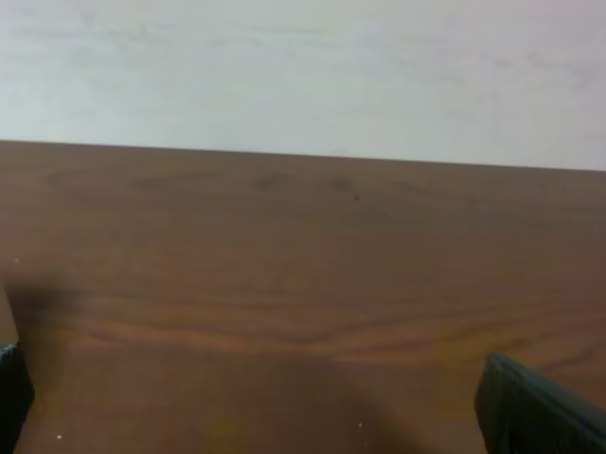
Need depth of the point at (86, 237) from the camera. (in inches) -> 16.2
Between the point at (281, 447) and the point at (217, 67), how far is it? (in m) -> 0.426
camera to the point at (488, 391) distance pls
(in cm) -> 9.6
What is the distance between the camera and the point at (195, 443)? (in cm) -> 26.1
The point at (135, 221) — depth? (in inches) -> 17.4
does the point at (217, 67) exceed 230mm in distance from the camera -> Yes
